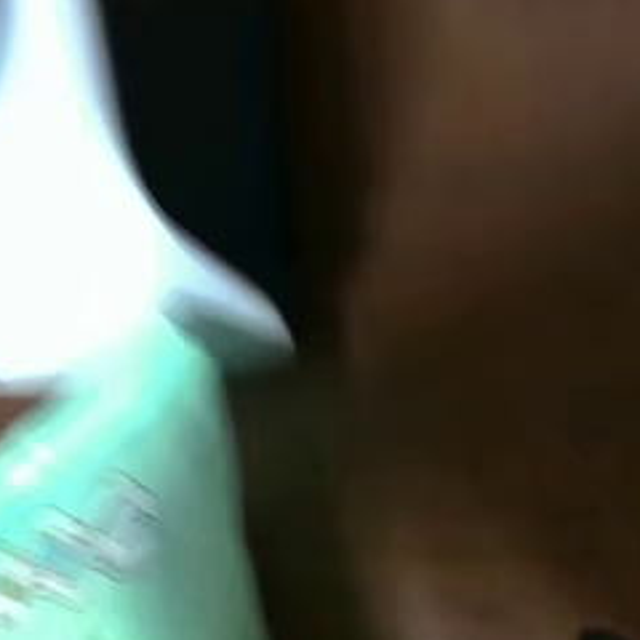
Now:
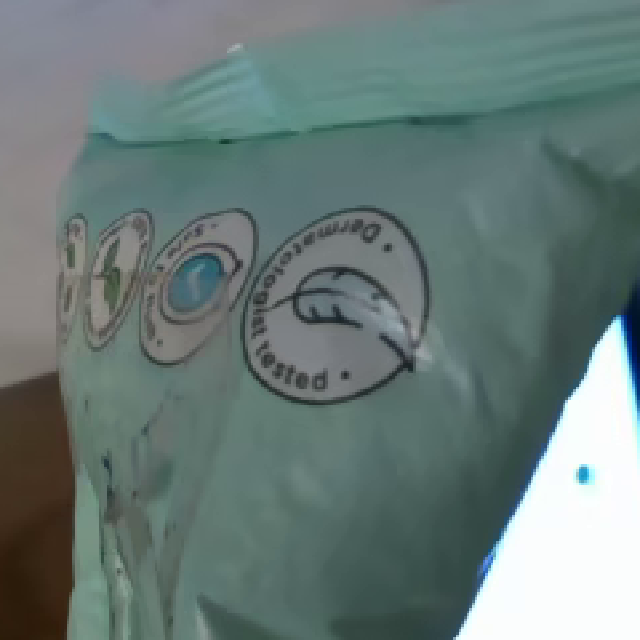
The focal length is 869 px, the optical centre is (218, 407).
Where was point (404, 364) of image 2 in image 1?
moved
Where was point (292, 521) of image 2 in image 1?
moved
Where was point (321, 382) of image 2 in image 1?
moved
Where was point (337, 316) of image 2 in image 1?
moved
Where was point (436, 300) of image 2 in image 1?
moved
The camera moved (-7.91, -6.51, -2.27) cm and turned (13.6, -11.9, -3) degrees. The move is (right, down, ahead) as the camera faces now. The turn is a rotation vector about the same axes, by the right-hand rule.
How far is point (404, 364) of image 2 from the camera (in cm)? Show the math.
In image 1: it moved, so can't triangulate
Depth by eye ≈ 7.5 cm
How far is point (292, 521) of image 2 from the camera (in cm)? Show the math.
In image 1: it moved, so can't triangulate
Depth by eye ≈ 7.4 cm
